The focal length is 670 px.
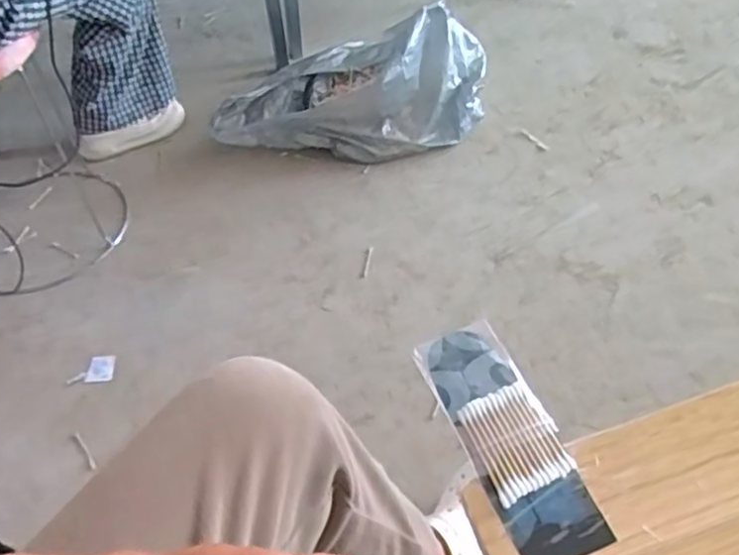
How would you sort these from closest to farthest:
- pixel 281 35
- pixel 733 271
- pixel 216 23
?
pixel 733 271, pixel 281 35, pixel 216 23

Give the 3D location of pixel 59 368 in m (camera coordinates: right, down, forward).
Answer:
(-0.524, 0.153, 1.122)

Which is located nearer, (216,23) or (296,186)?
(296,186)

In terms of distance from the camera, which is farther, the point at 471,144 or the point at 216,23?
the point at 216,23

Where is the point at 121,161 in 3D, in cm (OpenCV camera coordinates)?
(-56.2, -26.4, 149.7)

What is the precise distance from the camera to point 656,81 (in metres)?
1.581

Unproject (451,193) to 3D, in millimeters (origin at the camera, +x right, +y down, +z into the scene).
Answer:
(167, -172, 1372)

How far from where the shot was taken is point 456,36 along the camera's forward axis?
1.408 metres

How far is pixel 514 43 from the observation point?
1.744m

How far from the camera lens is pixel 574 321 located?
1.156 metres

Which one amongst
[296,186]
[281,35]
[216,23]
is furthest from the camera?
[216,23]

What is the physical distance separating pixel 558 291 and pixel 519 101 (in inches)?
22.82

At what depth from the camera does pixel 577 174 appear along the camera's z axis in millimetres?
1401

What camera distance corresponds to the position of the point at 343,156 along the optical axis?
4.757 ft

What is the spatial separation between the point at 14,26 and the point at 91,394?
1.933ft

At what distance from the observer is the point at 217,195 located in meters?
1.399

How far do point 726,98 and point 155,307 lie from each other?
1312 millimetres

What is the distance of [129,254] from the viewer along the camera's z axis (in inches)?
51.39

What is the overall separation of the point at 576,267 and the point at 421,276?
0.282 metres

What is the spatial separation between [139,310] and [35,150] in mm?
549

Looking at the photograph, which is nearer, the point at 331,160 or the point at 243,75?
the point at 331,160

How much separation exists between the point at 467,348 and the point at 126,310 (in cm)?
87.5

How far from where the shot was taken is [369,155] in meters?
1.453
